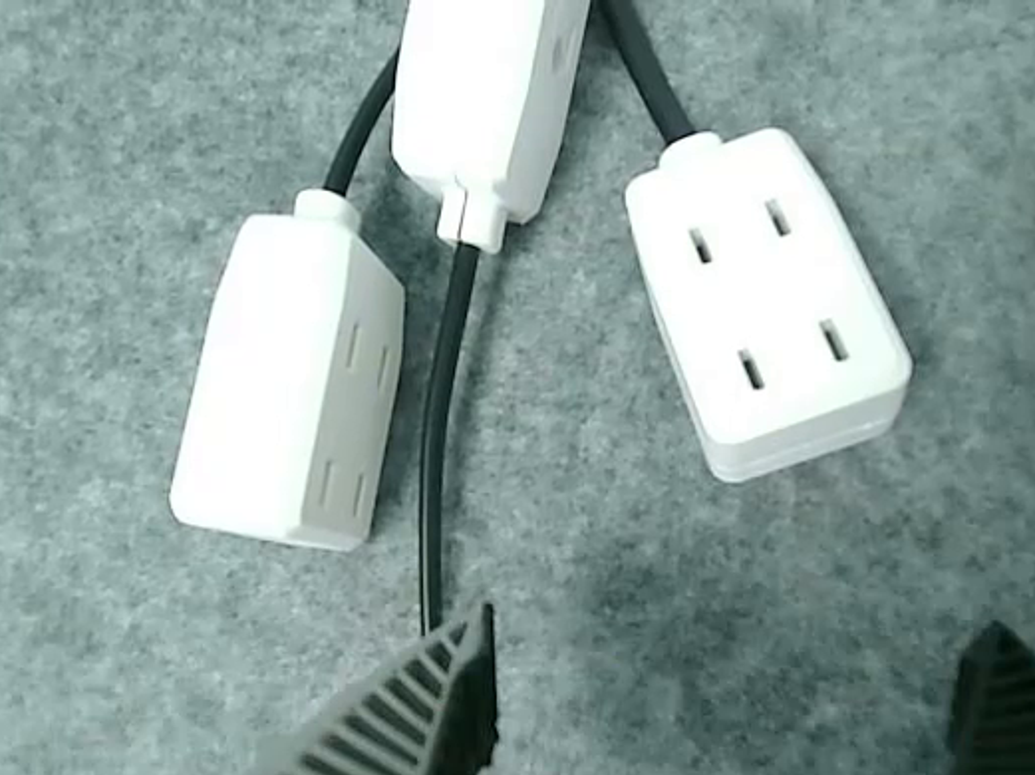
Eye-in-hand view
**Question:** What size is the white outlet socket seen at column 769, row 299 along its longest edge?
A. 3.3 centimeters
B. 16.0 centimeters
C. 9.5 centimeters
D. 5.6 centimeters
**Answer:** D

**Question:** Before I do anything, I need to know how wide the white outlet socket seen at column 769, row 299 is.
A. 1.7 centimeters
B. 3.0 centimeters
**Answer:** B

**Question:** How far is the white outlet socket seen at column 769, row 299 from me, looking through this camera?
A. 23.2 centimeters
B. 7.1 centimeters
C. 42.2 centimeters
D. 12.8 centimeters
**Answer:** D

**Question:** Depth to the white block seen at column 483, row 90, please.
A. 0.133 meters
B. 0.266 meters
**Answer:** A

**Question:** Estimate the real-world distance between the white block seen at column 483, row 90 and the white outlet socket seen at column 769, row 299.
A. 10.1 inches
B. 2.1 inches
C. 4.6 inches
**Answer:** B

